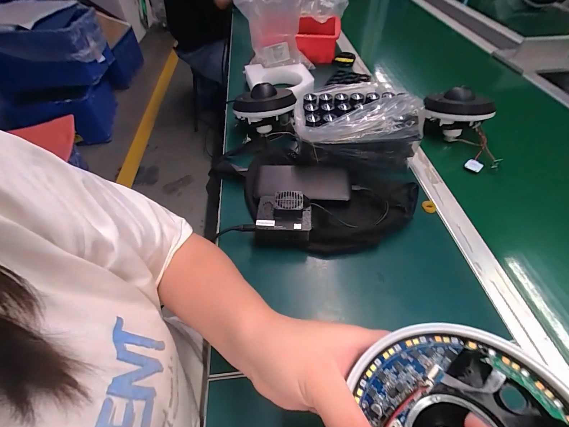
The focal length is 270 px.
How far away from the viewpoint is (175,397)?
225mm

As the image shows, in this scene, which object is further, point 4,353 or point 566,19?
point 566,19

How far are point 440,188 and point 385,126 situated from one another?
0.504 feet

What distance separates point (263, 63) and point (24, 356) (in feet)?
2.381

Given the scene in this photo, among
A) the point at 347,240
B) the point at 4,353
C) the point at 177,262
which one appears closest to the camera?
the point at 4,353

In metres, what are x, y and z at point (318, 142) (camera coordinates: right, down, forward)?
(0.055, -0.114, 0.433)

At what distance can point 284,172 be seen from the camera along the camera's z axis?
45.9cm

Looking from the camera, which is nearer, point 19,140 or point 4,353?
point 4,353

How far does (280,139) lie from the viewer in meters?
0.541

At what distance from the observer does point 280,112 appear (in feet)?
1.688

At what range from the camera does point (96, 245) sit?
203mm

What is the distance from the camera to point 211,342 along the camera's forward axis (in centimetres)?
25.5

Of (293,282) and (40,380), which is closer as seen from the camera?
(40,380)

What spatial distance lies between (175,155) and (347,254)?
1648mm

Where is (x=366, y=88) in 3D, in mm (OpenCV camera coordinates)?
(145, -222, 479)

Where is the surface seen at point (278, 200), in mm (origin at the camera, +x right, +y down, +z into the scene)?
(-9, -18, 383)

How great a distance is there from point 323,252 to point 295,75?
49.5 centimetres

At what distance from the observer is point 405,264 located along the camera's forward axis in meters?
0.386

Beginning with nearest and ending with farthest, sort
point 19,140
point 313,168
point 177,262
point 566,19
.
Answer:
point 19,140 → point 177,262 → point 313,168 → point 566,19

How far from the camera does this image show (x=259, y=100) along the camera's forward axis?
51.0cm

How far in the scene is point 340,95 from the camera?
0.459 m

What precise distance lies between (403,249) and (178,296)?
0.310m

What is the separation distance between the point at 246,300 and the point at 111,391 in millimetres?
109
